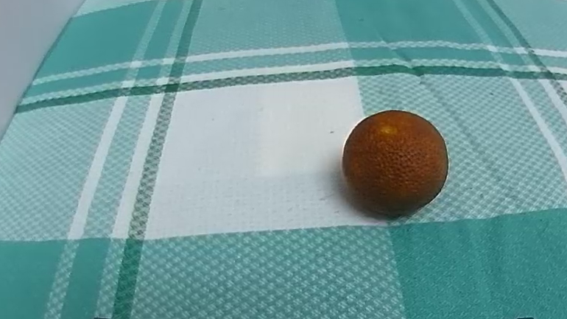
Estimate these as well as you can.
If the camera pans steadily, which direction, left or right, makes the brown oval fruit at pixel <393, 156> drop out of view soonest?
left

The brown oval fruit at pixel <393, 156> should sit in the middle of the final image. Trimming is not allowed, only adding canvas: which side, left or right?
right

